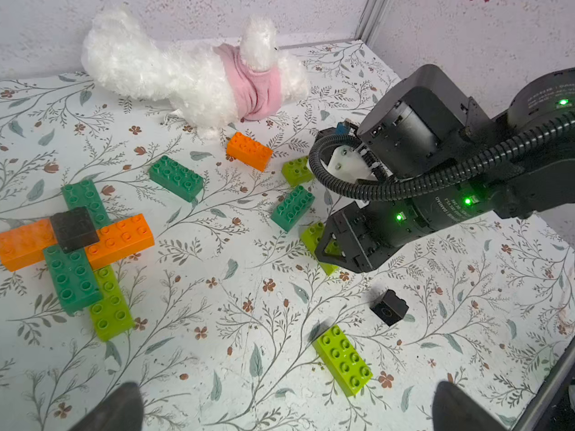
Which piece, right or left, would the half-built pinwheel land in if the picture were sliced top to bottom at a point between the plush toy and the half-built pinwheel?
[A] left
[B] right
[A] left

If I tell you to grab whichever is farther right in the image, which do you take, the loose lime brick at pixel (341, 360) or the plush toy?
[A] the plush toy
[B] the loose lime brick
[B] the loose lime brick

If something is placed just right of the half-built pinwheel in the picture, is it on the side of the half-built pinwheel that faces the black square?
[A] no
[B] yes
[B] yes

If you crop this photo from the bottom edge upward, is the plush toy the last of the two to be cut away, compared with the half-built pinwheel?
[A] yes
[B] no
[A] yes

